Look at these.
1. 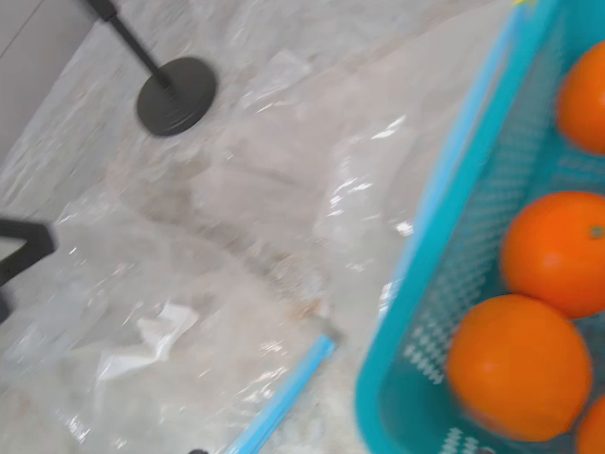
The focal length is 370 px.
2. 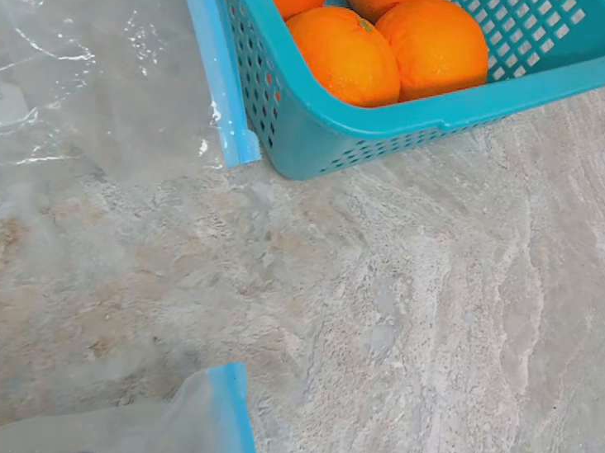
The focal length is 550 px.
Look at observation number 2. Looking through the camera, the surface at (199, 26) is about 0.228m away.
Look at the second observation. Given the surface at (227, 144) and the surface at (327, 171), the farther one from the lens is the surface at (327, 171).
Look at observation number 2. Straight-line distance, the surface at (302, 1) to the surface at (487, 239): 0.184m.
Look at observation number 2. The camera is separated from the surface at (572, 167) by 0.406m.
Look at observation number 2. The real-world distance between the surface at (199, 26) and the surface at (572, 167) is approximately 0.310m.
